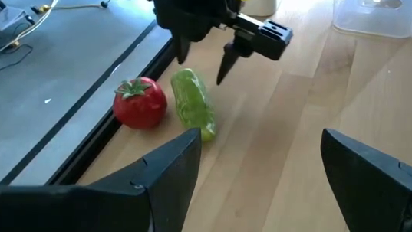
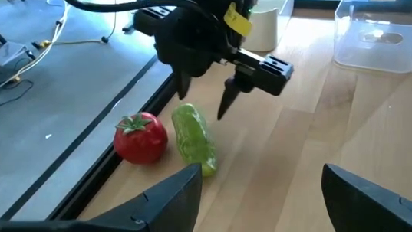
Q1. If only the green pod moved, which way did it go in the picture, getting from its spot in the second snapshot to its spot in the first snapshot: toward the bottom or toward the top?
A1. toward the top

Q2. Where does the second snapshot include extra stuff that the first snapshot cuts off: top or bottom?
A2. top

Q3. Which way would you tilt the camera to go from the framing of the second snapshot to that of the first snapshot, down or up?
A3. down

